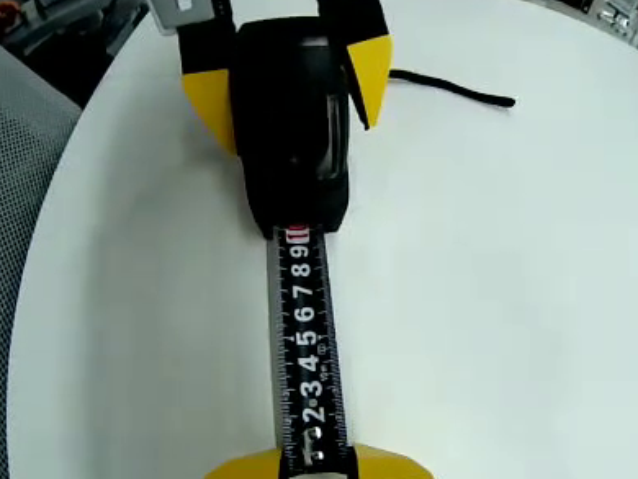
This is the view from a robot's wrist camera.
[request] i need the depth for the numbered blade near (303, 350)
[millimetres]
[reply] approximately 125 mm
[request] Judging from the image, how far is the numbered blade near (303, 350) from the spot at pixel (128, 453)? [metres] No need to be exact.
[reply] approximately 0.09 m
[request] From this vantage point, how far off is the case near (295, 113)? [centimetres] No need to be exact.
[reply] approximately 12 cm
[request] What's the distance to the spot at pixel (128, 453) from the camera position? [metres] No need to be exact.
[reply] approximately 0.11 m
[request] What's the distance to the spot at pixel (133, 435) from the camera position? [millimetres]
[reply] approximately 117 mm
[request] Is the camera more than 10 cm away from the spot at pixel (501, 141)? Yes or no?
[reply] yes
